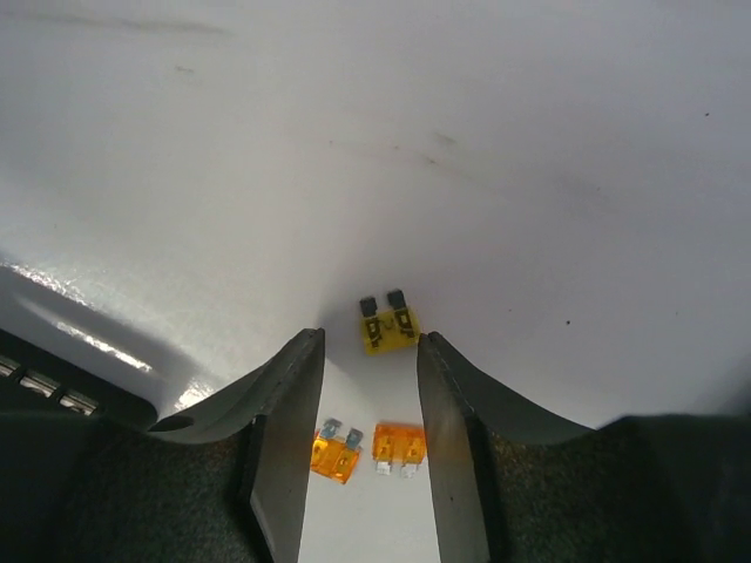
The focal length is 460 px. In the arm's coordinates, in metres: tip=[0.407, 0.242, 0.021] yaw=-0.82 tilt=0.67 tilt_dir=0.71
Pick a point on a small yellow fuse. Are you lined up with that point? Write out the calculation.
Small yellow fuse: pixel (335, 456)
Where the gripper would land if lowered straight down: (361, 336)
Gap right in the picture: about -0.010 m
Gap up in the picture: about -0.044 m
Picture right, in the arm's axes = (cos(yaw), sin(yaw)) = (cos(-0.82), sin(-0.82)) = (0.682, -0.731)
Picture up, in the arm's axes = (-sin(yaw), cos(yaw)) = (0.731, 0.682)
Move = gap right * picture right + gap up * picture up = -0.010 * (0.682, -0.731) + (-0.044) * (0.731, 0.682) = (-0.039, -0.023) m
Goal = tip + move = (0.407, 0.242) + (-0.039, -0.023) = (0.368, 0.219) m
Length of the move = sqrt((-0.039)^2 + (-0.023)^2) = 0.045 m
Lined up (within 0.02 m)? 0.045 >= 0.02, so no
